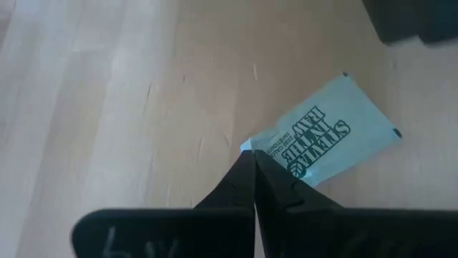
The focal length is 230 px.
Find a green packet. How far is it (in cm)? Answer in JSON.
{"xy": [334, 130], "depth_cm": 10.5}
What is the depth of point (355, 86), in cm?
10.8
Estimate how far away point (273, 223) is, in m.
0.071
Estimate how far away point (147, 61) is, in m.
0.156
